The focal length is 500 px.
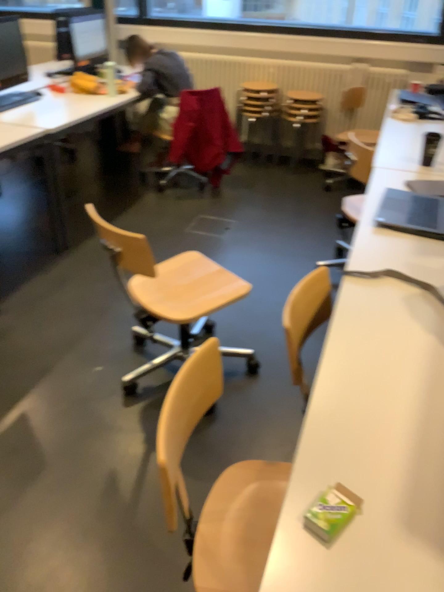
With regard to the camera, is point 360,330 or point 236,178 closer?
point 360,330

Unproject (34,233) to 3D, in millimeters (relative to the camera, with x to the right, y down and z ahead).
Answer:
(-1232, -370, 3291)

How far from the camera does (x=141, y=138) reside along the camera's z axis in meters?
4.02

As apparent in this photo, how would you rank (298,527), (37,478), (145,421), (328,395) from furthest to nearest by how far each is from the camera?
(145,421) > (37,478) > (328,395) > (298,527)

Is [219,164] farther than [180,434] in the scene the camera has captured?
Yes

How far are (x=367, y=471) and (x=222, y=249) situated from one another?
7.84ft

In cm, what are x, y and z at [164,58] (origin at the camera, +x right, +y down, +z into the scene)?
(-43, -175, 375)

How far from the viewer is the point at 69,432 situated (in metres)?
1.84

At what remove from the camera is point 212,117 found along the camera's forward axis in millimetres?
3832

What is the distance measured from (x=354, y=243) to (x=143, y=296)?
0.80 m

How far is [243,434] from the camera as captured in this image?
1.86 meters

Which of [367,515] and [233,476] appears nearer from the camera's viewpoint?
[367,515]

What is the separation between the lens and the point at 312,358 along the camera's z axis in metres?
2.29

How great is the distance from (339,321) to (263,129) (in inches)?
152

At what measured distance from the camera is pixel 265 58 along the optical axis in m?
4.45

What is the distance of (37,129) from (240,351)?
71.0 inches

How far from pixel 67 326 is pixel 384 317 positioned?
1.63m

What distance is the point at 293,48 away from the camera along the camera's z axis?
438 cm

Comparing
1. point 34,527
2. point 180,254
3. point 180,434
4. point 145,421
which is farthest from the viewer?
point 180,254

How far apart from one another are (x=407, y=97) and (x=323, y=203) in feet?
3.07

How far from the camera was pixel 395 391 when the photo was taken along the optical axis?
3.37 feet

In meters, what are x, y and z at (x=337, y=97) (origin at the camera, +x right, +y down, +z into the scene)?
(1.04, -1.72, 4.44)

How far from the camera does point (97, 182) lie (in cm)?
405
